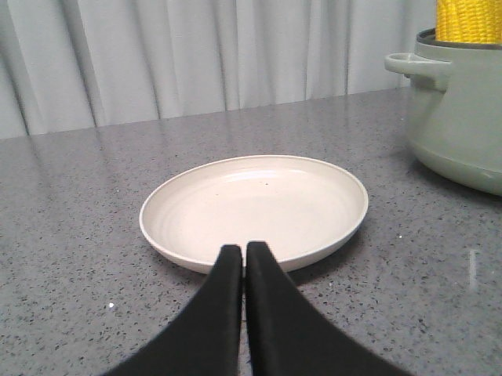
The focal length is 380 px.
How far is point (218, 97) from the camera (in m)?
0.742
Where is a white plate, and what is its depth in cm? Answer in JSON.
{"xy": [300, 204], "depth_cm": 35.2}
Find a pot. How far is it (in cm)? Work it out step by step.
Pixel: (453, 124)
Opposite edges: (443, 41), (443, 175)
Size in the image = 175 - 41 = 134 px
Physical size: about 12.0 cm
Depth = focal length * physical size / size in the image = 380 * 12.0 / 134 = 34.0 cm
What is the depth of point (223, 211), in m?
0.355
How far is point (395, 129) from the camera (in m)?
0.535
